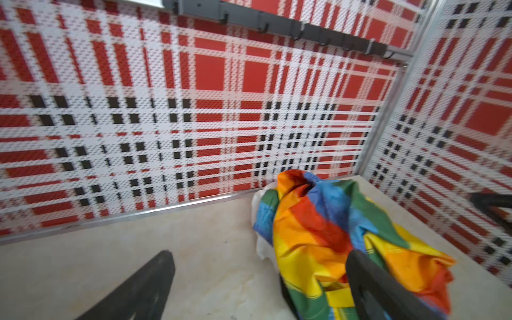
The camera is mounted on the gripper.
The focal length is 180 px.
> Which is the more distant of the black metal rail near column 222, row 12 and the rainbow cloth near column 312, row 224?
the rainbow cloth
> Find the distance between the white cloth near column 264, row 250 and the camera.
0.420 metres
